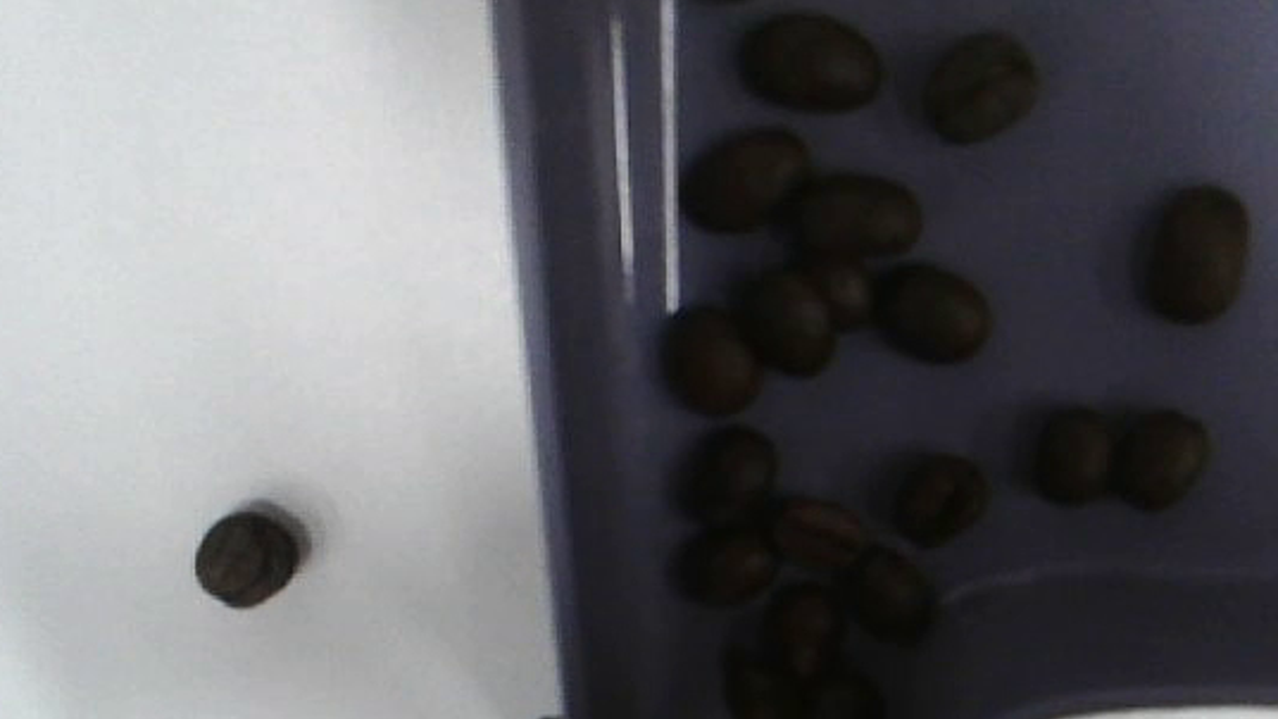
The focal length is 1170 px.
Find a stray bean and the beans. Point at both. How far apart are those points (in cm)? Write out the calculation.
Stray bean: at (243, 555), depth ≈ 12.2 cm
Beans: at (817, 527), depth ≈ 11.4 cm
Gap across the image ≈ 5.9 cm
Depth gap = 12.2 - 11.4 = 0.8 cm
Straight-line distance = sqrt(gap across the image^2 + depth gap^2) = sqrt(5.9^2 + 0.8^2) = 6.0 cm
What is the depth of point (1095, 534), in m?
0.117
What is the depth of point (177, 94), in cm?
11.0
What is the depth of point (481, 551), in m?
0.127
